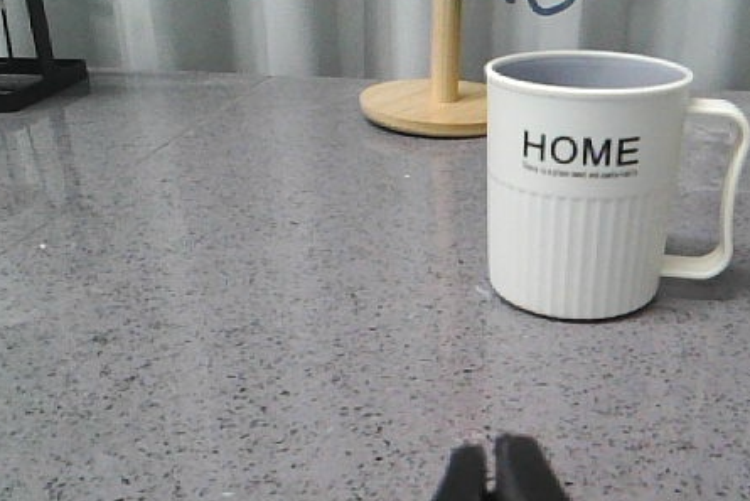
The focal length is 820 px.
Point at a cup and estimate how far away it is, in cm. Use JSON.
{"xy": [589, 183], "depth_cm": 30.4}
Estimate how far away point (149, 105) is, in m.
0.648
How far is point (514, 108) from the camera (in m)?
0.303
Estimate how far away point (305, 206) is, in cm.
44.8
